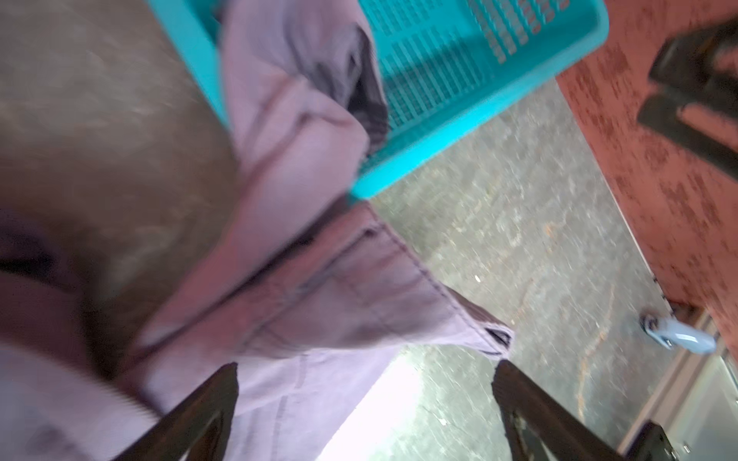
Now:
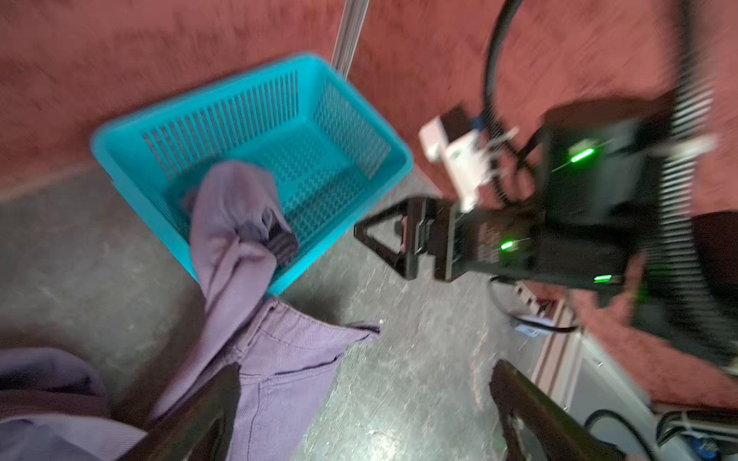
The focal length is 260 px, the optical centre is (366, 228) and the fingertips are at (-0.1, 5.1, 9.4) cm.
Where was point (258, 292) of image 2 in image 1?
[336, 183]
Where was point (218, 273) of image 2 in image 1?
[268, 120]
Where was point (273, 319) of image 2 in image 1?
[367, 256]
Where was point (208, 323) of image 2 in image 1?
[241, 211]
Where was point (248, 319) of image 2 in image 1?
[311, 227]
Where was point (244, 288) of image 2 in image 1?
[313, 165]
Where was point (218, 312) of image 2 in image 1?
[260, 195]
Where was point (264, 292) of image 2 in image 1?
[345, 188]
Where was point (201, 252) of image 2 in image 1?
[241, 73]
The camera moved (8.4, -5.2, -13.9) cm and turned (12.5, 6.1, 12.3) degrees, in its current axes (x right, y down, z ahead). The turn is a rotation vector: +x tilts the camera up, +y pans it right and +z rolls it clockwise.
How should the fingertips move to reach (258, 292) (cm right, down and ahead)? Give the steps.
In image 1: (336, 183)
Lens distortion: small
Without the rotation = (336, 183) rotated by (-12.5, -6.1, -12.3) degrees = (305, 250)
Disparity in x = 305 - 258 = 47 px
Pixels from centre = 305 - 366 = -61 px
Depth = (focal length * move right - pixels from centre * move ahead) / disparity = (260 * 8.4 - (-61) * (-13.9)) / 47 = (2184 - 847.9) / 47 = 1336.1 / 47 = 28.4 cm
Right of the camera ~ -11.7 cm
Down from the camera ~ 6.5 cm
From the fingertips = (right, down, depth) - fingertips = (-11.7, 6.5, 28.4) - (-0.1, 5.1, 9.4) = (-11.6, 1.4, 19.0) cm
Between the fingers? no
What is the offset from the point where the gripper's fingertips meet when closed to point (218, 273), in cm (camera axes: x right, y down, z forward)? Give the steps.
In image 1: (268, 120)
Lens distortion: small, but non-square pixels can throw off triangulation
Estimated depth ~ 26.6 cm
Right of the camera ~ -15.2 cm
Down from the camera ~ 4.3 cm
From the fingertips = (right, down, depth) - fingertips = (-15.2, 4.3, 26.6) - (-0.1, 5.1, 9.4) = (-15.1, -0.8, 17.2) cm
Between the fingers? no
